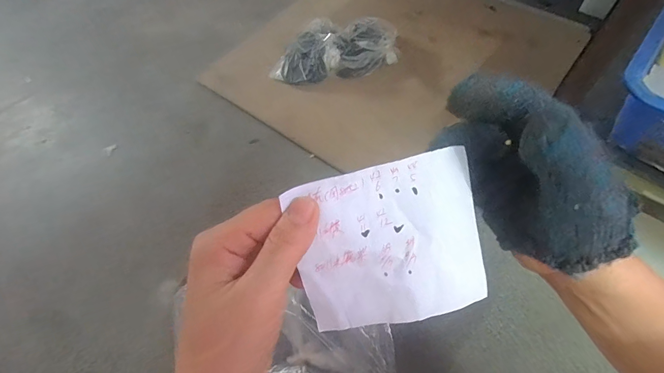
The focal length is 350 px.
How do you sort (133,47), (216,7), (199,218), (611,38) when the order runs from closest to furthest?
(611,38) → (199,218) → (133,47) → (216,7)

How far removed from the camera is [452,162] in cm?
19.1

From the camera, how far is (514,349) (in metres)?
0.600

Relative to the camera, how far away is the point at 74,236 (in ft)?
2.477

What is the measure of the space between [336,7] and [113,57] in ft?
2.209

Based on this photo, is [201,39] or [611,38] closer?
[611,38]

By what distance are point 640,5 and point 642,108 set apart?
119 millimetres

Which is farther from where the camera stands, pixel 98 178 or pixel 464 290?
pixel 98 178

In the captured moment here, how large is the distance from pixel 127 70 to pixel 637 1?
1.133 meters

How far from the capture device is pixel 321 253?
0.192 metres

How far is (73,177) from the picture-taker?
82.7 centimetres

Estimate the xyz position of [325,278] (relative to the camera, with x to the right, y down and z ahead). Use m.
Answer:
(-0.004, 0.052, 0.197)

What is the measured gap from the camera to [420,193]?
19.1cm

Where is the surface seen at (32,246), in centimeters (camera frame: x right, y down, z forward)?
(-63.7, 12.7, 74.8)

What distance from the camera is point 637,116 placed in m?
0.444

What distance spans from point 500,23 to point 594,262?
1031 millimetres

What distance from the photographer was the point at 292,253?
16.8 centimetres

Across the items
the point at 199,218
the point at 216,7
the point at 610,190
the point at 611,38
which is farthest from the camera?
the point at 216,7

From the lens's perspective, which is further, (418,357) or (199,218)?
(199,218)

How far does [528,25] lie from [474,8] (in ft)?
0.521

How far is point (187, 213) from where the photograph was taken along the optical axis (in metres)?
0.751

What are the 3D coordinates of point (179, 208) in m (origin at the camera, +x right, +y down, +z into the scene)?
(-0.327, 0.046, 0.755)

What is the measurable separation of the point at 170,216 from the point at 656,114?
822 mm
